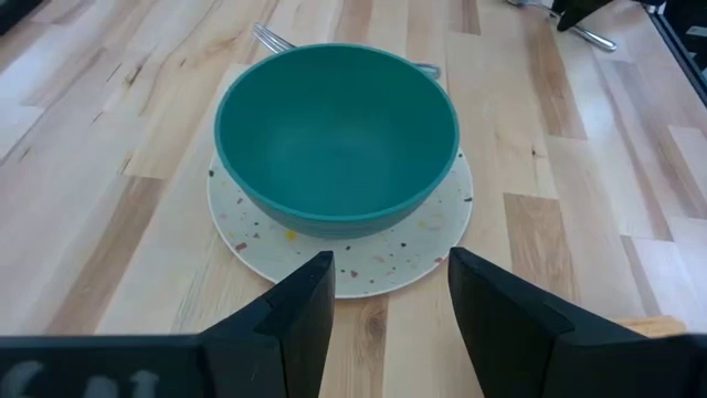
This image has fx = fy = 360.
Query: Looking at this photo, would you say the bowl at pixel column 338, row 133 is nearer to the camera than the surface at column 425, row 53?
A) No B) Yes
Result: B) Yes
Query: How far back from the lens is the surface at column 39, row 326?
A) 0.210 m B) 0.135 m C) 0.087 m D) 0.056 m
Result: A) 0.210 m
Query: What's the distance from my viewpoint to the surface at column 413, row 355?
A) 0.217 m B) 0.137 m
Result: A) 0.217 m
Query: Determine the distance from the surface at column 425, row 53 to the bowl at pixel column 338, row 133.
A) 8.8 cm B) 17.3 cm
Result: B) 17.3 cm
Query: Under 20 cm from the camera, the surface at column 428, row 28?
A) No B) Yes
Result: A) No
